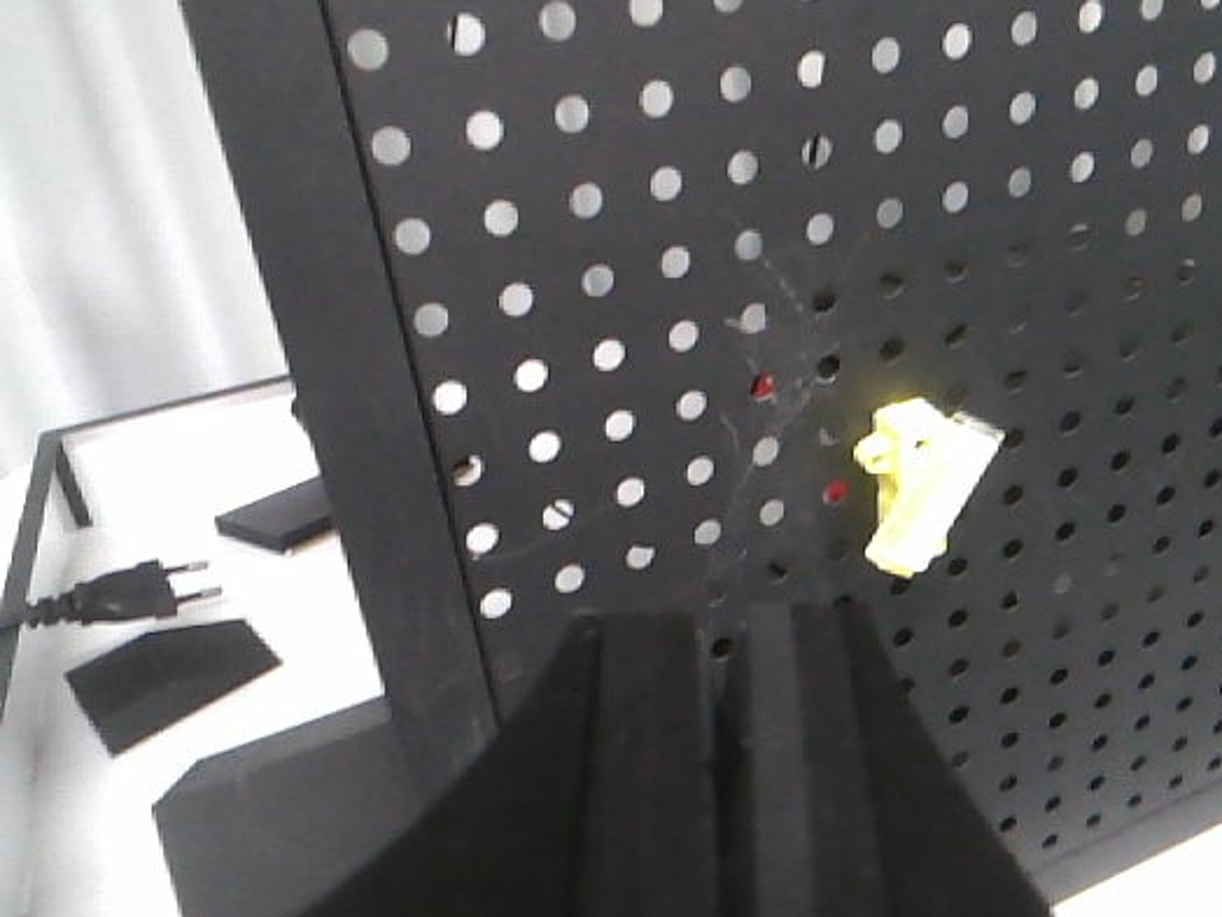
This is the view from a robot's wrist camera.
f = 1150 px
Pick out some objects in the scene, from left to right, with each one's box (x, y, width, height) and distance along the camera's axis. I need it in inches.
1. black cable connector: [23, 560, 199, 68]; 18.0 in
2. yellow plastic clip: [854, 397, 151, 182]; 9.9 in

